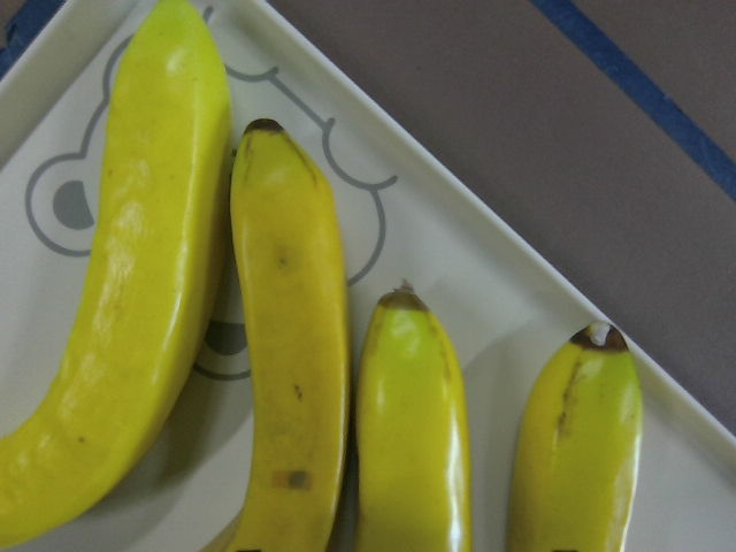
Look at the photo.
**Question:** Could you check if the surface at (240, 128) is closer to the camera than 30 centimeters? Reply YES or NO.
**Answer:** YES

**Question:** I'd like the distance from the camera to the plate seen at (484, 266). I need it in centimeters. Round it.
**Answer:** Close to 19 centimeters.

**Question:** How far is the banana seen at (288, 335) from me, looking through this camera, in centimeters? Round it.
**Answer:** Maybe 16 centimeters.

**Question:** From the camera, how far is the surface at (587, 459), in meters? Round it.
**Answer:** 0.16 meters, roughly.

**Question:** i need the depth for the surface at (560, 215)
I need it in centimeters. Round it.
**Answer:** The depth is 19 centimeters.

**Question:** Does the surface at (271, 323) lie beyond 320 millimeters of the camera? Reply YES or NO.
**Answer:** NO

